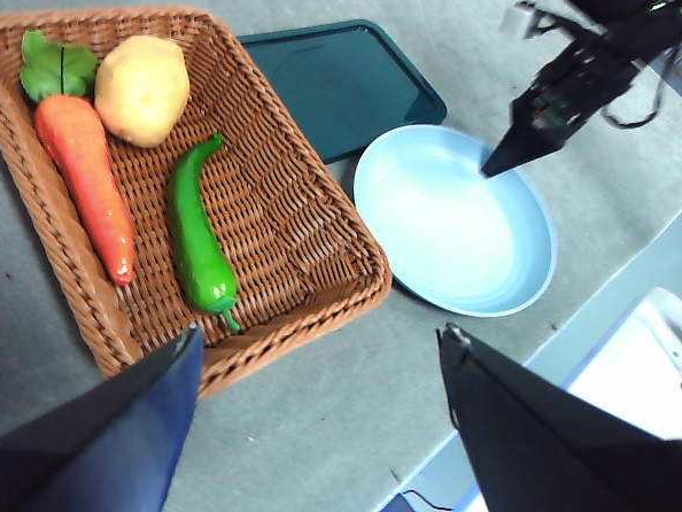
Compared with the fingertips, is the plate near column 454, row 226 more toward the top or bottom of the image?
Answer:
The plate near column 454, row 226 is nearer the top of the image than the fingertips.
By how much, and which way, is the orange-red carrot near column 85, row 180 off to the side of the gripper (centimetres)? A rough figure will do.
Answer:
15 centimetres left or so.
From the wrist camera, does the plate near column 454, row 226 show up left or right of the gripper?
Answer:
The answer is right.
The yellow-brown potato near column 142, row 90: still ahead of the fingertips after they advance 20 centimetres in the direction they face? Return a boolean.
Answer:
True
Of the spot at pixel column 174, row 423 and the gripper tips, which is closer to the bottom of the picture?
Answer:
The spot at pixel column 174, row 423 is closer to the bottom edge than the gripper tips.
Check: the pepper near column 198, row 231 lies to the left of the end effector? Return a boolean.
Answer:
True
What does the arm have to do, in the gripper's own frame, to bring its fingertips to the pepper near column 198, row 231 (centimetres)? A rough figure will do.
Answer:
Shift 8 centimetres left, 4 centimetres down and 21 centimetres forward.
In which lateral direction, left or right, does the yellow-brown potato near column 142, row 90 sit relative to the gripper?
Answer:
Left!
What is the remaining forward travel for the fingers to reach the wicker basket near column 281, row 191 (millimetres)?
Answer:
282 millimetres or so.
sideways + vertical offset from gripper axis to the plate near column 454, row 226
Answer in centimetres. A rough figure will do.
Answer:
The in-plane displacement from the gripper axis to the plate near column 454, row 226 amounts to 12 centimetres right and 9 centimetres down.
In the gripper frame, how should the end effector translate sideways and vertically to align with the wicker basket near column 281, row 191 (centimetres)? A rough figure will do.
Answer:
Move 3 centimetres left and 4 centimetres down.
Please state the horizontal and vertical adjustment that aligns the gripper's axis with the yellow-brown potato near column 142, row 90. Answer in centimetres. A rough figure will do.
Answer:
It's 12 centimetres left and 4 centimetres up.
